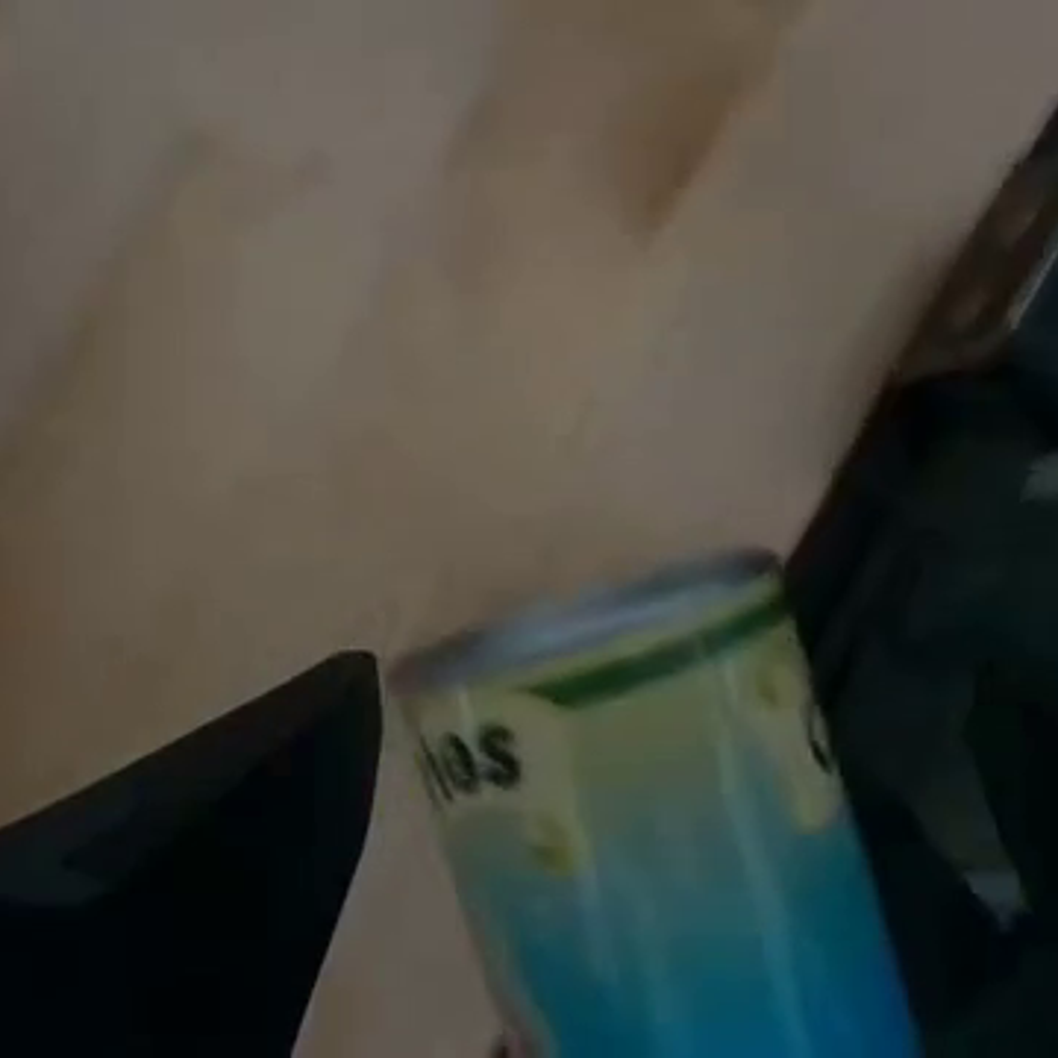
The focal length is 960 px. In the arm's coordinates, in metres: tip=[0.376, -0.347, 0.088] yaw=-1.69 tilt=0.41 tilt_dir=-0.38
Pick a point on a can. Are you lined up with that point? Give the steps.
Can: at (612, 715)
Spot straight below the gripper: (646, 675)
Offset right in the picture ≈ -0.005 m
Offset up in the picture ≈ -0.006 m
Picture right, in the arm's axes = (cos(yaw), sin(yaw)) = (cos(-1.69), sin(-1.69)) = (-0.119, -0.993)
Picture up, in the arm's axes = (-sin(yaw), cos(yaw)) = (0.993, -0.119)
Move = offset right · picture right + offset up · picture up = -0.005 · (-0.119, -0.993) + (-0.006) · (0.993, -0.119) = (-0.005, 0.006) m
Target = tip + move = (0.376, -0.347) + (-0.005, 0.006) = (0.371, -0.341) m
Distance to move = √((-0.005)² + 0.006²) = 0.008 m
Lined up (within 0.02 m)? 0.008 < 0.02, so yes
